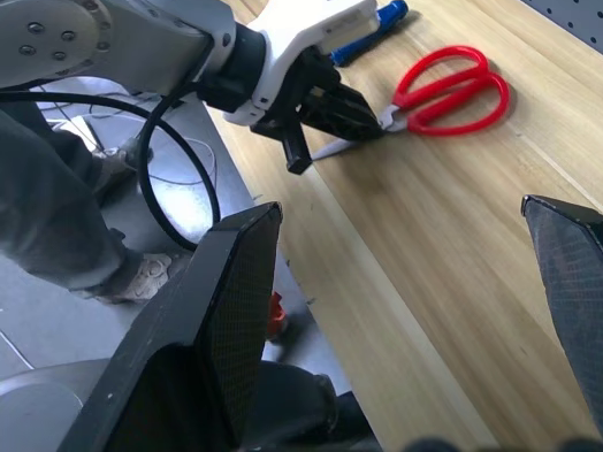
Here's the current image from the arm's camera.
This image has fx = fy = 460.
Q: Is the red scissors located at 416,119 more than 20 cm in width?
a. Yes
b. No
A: b
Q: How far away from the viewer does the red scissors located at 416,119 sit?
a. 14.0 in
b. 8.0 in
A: a
